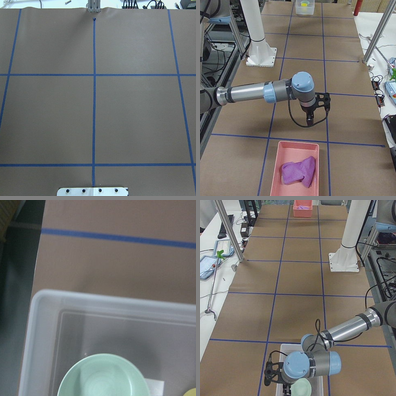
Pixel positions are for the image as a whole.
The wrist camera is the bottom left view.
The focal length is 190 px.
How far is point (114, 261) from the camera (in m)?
0.308
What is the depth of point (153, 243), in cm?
31.0
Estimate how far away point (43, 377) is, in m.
0.284
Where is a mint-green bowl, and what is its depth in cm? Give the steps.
Location: (101, 379)
Opposite edges: (65, 374), (141, 374)
Span in the image = 141 − 65 = 76 px
Actual span ≈ 10.9 cm
Depth = focal length × actual span ÷ span in the image = 190 × 10.9 ÷ 76 = 27.2 cm
